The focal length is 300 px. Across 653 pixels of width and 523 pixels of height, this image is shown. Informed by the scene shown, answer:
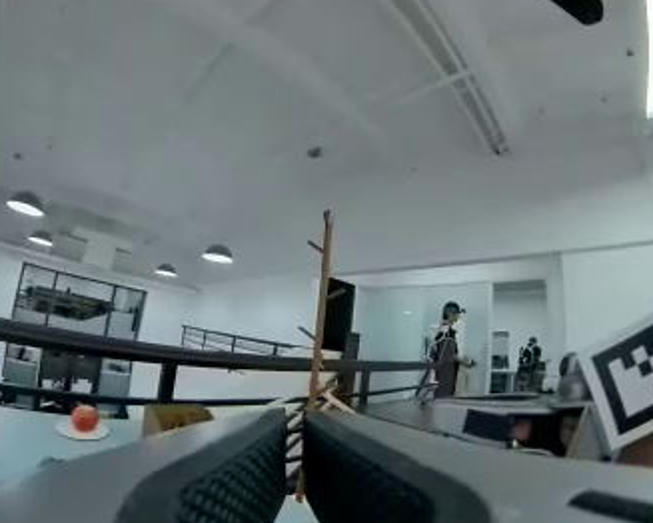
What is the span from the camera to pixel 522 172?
3378 millimetres

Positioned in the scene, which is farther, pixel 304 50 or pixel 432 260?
pixel 432 260

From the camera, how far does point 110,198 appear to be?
539.4 centimetres

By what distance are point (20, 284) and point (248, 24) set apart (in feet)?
26.385

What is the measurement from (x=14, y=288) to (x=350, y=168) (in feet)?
27.520

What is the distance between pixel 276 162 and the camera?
456.1 centimetres

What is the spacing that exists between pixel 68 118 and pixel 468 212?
5.738m

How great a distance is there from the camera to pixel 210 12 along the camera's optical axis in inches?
83.70

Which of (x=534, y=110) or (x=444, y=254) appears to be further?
(x=444, y=254)

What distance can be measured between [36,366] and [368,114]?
1084.0 cm

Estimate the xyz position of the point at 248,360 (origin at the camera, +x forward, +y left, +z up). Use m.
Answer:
(1.463, 0.392, -0.509)

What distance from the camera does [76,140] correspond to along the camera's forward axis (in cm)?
366.2

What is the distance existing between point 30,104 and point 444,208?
5996mm

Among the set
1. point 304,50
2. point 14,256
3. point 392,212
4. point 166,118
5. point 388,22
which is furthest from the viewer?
point 14,256

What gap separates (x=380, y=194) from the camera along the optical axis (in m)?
4.653

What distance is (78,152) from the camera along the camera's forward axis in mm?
3932

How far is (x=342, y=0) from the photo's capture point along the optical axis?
2078 mm

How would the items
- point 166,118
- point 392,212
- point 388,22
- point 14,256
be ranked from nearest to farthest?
point 388,22, point 166,118, point 392,212, point 14,256

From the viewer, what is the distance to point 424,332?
19.362ft

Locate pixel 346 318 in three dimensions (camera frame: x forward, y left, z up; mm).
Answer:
(6243, -424, -1187)

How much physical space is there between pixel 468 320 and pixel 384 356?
1900 millimetres

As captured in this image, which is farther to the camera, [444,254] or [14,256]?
[14,256]

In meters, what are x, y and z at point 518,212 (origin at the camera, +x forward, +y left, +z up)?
(3.369, -2.318, 0.585)
